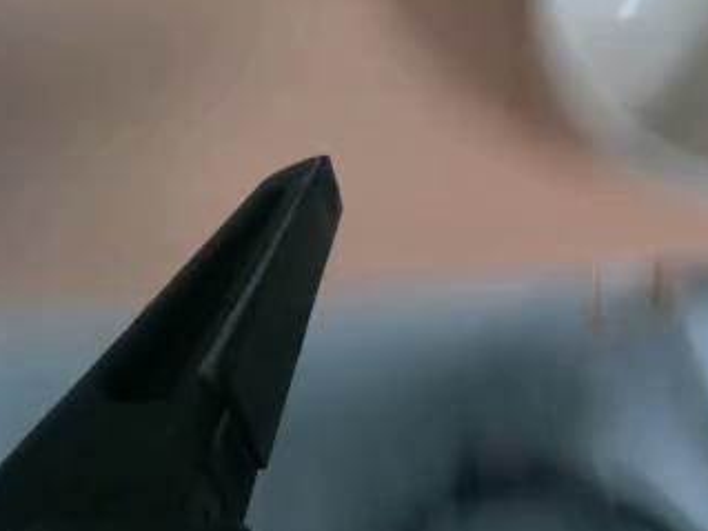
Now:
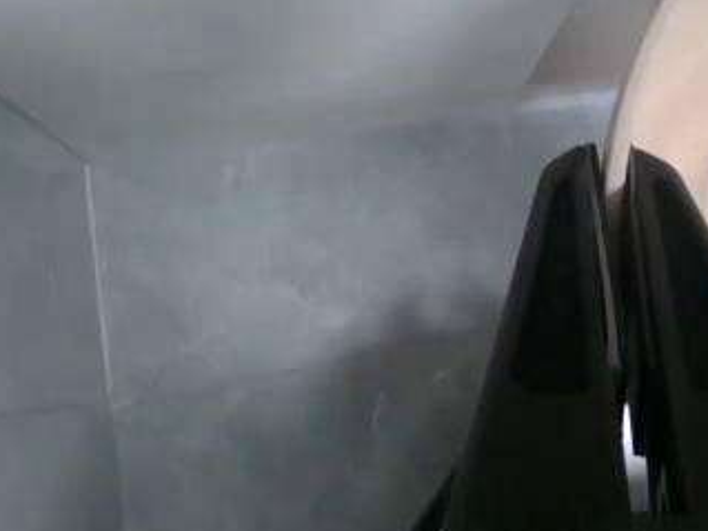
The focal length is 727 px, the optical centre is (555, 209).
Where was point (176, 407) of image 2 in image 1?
out of view
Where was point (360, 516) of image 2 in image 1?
out of view
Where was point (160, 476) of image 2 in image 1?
out of view
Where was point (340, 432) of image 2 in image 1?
out of view
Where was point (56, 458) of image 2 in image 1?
out of view
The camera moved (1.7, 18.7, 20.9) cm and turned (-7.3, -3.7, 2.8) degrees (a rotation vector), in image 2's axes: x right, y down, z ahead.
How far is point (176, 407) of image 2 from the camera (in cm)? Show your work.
Same point in image 1: out of view, so can't triangulate
Depth by eye ≈ 72.0 cm
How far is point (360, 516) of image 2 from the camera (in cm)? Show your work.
Same point in image 1: out of view, so can't triangulate
Depth by eye ≈ 75.1 cm
